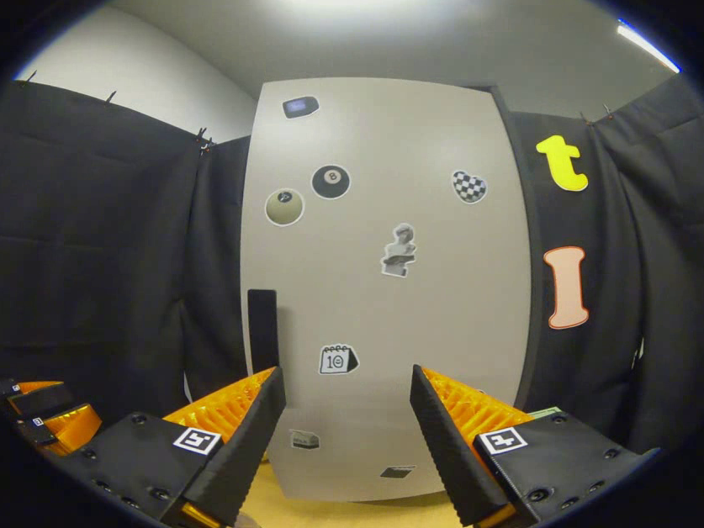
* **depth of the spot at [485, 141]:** 30 centimeters
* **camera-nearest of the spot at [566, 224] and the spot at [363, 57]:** the spot at [566, 224]
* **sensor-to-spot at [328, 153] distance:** 30 centimeters
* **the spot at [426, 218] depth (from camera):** 29 centimeters
